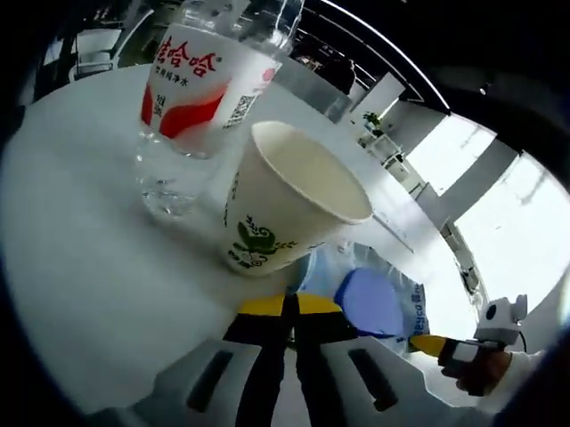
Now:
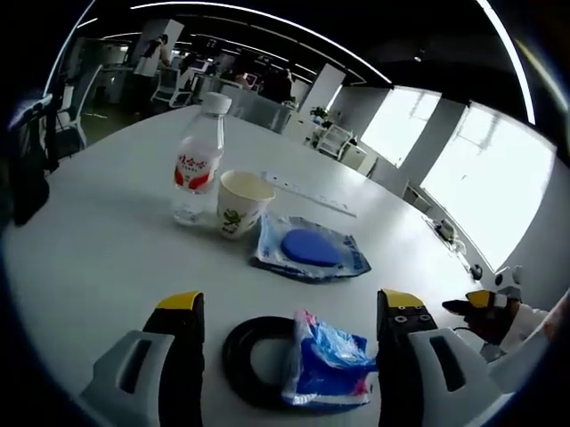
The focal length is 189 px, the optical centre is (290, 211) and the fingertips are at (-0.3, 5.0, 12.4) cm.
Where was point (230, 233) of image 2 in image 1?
[242, 265]
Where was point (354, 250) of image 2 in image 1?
[421, 314]
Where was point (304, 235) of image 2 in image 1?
[369, 280]
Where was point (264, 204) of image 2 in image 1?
[348, 230]
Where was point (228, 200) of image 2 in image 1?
[261, 198]
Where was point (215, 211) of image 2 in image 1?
[222, 210]
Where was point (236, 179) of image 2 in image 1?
[290, 148]
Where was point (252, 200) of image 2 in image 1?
[329, 216]
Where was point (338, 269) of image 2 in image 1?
[397, 343]
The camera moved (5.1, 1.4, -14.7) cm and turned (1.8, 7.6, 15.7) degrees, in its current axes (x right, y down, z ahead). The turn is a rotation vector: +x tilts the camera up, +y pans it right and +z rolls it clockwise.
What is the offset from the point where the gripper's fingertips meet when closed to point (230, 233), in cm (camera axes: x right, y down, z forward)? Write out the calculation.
In image 1: (242, 265)
Lens distortion: small
Without the rotation = (242, 265) rotated by (-1.8, -7.6, -15.7) degrees = (232, 289)
Parallax in y = 289 - 233 = 56 px
Pixels from centre = 289 - 211 = 78 px
Depth = (focal length × move down - pixels from centre × move ahead) / parallax = (189 × 1.4 - 78 × (-14.7)) / 56 = (264.6 - (-1146.6)) / 56 = 1411.2 / 56 = 25.2 cm
Right of the camera ≈ -8.4 cm
Down from the camera ≈ 3.1 cm
From the fingertips = (right, down, depth) - fingertips = (-8.4, 3.1, 25.2) - (-0.3, 5.0, 12.4) = (-8.1, -1.9, 12.8) cm
Between the fingers? no
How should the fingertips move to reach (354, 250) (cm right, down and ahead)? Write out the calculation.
In image 1: (421, 314)
Lens distortion: too large to triangulate
Depth ≈ 34.4 cm
Right of the camera ≈ 12.4 cm
Down from the camera ≈ 7.5 cm
From the fingertips = (right, down, depth) - fingertips = (12.4, 7.5, 34.4) - (-0.3, 5.0, 12.4) = (12.7, 2.5, 22.0) cm
Between the fingers? no
